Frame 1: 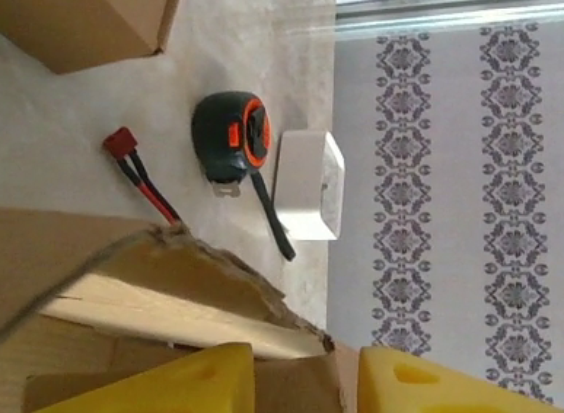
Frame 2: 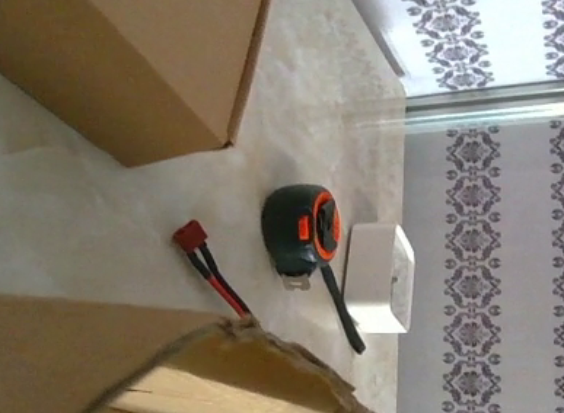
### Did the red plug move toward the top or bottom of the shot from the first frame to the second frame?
bottom

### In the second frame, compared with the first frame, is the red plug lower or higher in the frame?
lower

